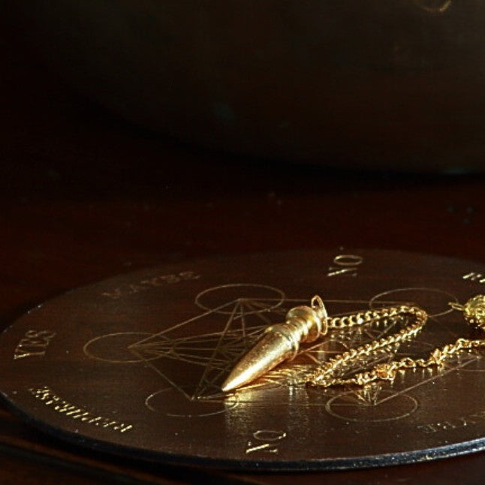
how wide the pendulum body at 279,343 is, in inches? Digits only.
0.4
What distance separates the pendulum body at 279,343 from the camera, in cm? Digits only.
52.2
